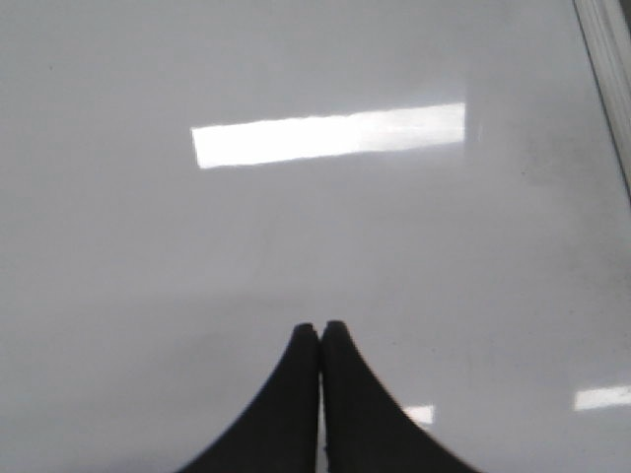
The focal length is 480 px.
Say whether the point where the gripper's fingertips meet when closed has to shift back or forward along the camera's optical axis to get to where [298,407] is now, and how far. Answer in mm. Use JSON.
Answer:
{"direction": "back", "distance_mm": 40}

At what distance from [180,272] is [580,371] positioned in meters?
0.16

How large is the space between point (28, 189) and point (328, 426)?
0.618 feet

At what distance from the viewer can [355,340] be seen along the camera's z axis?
187mm

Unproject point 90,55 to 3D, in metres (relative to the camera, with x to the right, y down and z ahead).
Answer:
(-0.106, -0.079, 0.226)

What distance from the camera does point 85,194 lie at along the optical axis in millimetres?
205

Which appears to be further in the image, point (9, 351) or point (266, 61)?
point (266, 61)

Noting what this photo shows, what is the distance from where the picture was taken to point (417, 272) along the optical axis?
195 millimetres

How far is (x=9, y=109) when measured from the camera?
21.9 cm

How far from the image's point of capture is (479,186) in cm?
20.6

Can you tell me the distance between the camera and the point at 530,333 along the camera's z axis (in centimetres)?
18.8

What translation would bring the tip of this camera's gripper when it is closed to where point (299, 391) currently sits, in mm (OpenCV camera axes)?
(-4, -4, -35)

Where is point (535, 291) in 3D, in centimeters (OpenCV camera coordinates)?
(8.6, 2.6, 19.3)

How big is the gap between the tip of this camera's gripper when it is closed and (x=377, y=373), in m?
0.07

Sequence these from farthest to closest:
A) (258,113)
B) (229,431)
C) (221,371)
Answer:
(258,113) → (221,371) → (229,431)

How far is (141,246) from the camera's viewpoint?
19.8 cm

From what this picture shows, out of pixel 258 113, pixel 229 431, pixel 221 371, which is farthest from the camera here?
pixel 258 113

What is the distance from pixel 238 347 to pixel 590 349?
0.14 metres

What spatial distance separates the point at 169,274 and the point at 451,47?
0.537 ft

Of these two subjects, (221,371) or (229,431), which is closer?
(229,431)

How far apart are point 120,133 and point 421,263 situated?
142 mm

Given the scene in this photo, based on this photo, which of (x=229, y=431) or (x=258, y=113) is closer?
(x=229, y=431)

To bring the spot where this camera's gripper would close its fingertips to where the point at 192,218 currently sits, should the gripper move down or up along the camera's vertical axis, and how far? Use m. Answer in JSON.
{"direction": "up", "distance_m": 0.035}

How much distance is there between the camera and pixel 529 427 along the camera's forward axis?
0.18m

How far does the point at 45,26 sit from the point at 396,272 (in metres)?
0.20

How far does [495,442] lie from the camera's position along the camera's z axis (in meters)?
0.18

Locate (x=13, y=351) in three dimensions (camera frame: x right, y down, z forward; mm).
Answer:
(-118, 48, 188)
